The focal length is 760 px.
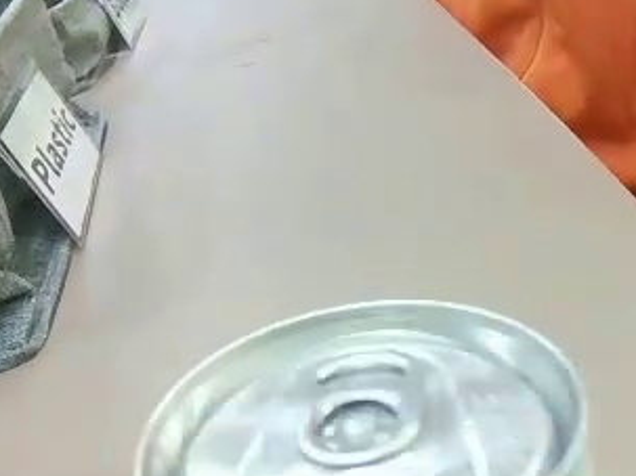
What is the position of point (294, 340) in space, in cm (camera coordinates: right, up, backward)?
(-0.3, -1.4, -10.5)

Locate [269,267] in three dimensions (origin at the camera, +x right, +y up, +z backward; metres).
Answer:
(-0.024, -0.014, -0.370)

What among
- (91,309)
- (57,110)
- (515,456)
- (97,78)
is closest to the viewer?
(515,456)

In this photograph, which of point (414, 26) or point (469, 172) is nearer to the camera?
point (469, 172)

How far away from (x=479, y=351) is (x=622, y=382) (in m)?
0.203

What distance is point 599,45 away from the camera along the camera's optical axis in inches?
21.82

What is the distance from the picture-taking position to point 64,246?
40.3cm

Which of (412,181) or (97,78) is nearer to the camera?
(412,181)

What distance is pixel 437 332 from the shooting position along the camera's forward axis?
10.3 centimetres

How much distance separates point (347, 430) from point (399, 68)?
1.669ft

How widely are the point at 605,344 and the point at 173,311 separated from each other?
0.640 feet

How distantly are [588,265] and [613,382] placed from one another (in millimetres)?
78

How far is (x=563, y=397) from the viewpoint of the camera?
0.088 m

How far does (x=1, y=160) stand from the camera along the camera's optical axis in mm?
360

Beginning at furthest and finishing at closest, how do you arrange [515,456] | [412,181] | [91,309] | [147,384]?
[412,181]
[91,309]
[147,384]
[515,456]

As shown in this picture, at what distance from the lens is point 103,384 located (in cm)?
31.5

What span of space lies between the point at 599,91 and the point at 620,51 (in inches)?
1.53

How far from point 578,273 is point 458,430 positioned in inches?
10.48

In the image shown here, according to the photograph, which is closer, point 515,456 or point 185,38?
point 515,456

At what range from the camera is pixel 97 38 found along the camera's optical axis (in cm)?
64.4

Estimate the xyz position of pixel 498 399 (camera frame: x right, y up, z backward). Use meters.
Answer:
(0.022, -0.020, -0.090)

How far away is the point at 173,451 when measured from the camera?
9.3 centimetres

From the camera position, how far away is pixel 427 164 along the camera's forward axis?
435 mm
